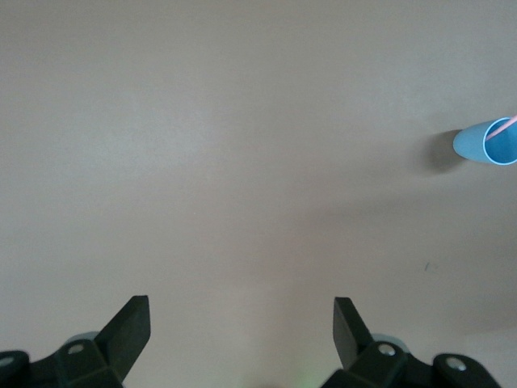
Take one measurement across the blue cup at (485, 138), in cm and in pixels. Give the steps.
Real size ≈ 6.9 cm
Edge pixels: (485, 122), (485, 162)
Apparent size = 162 - 122 = 40 px
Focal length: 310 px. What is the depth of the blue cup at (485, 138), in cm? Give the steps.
Depth = focal length · real size / apparent size = 310 · 6.9 / 40 = 53.5 cm
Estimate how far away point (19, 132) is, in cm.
61.4
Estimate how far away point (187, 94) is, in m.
0.603
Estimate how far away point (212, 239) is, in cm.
64.9
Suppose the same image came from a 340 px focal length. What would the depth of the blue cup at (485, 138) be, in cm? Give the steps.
Depth = focal length · real size / apparent size = 340 · 6.9 / 40 = 58.6 cm
